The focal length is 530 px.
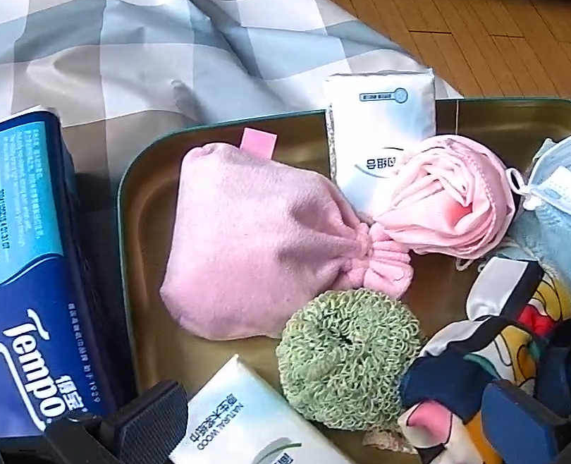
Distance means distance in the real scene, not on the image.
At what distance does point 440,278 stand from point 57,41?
28.7 cm

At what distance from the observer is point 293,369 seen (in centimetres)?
20.0

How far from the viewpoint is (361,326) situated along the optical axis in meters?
0.20

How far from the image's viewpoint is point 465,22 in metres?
1.02

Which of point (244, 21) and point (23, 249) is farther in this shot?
point (244, 21)

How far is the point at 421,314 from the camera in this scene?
10.17 inches

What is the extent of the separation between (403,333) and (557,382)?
0.06 m

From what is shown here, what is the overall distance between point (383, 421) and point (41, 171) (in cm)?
17.8

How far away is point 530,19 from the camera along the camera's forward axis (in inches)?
41.84

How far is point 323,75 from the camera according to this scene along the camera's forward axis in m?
0.36

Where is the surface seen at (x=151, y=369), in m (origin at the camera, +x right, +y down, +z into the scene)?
(-0.060, 0.060, 0.223)

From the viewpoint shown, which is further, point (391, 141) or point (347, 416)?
point (391, 141)

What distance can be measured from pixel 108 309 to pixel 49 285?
4.3cm

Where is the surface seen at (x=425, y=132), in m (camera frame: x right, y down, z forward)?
(0.069, -0.050, 0.253)

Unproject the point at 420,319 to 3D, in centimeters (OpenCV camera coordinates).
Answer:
(6.8, 4.4, 25.7)

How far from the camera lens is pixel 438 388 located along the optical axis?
169 millimetres

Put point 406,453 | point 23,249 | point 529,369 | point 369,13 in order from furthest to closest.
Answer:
1. point 369,13
2. point 406,453
3. point 23,249
4. point 529,369

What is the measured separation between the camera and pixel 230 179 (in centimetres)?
23.4

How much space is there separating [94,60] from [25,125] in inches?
4.47

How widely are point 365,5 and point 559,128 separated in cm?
78.8

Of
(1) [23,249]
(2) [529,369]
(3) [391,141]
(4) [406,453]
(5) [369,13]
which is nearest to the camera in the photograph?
(2) [529,369]

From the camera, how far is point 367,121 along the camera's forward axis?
246mm
